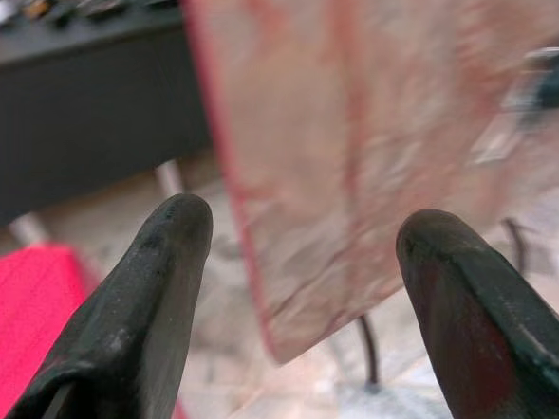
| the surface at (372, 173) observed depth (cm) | 47.3 |
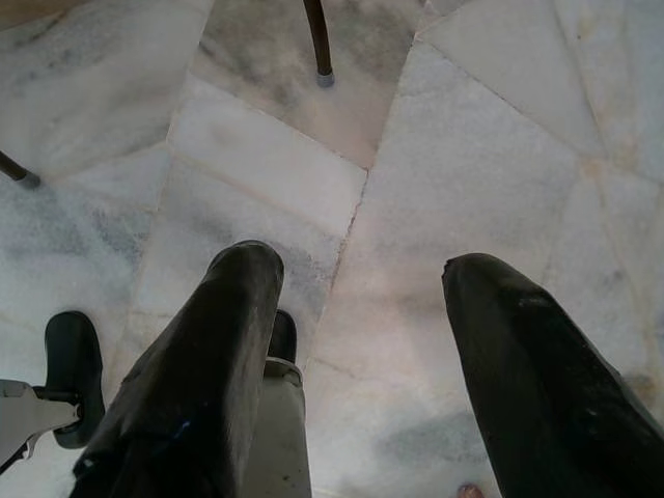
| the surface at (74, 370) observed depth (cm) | 59.0 |
